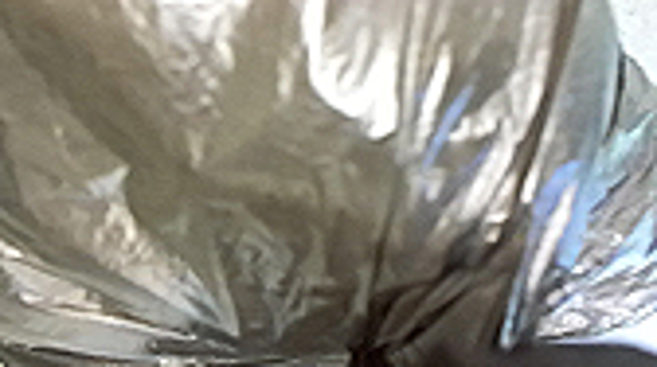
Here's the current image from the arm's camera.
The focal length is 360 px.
**How far off is point column 584, row 326 from whoever took this picture (centimetres)? No need to be exact. Spell it out.**
Fourteen centimetres.

**How far off is point column 576, row 306 from whoever took this picture (centimetres)? No need to be exact. Spell it out.**
Fourteen centimetres.

**How far off is point column 639, row 201 from whoever took this picture (centimetres)? No need to be exact. Spell it out.**
Thirteen centimetres.

